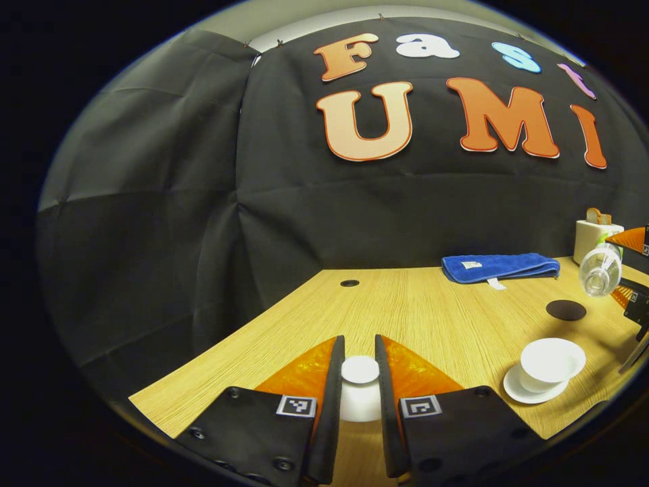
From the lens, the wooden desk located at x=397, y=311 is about 41.0 cm away.
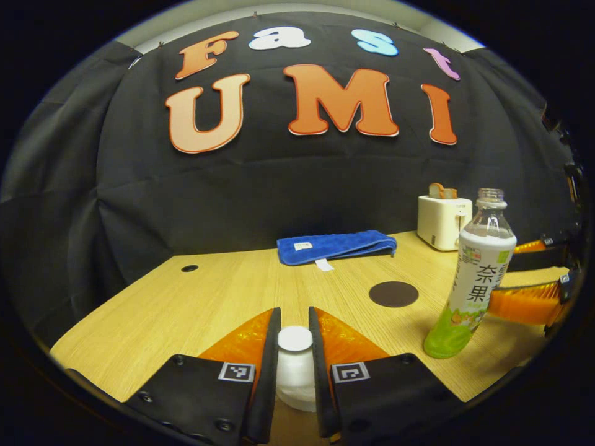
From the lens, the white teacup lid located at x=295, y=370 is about 7.8 cm away.
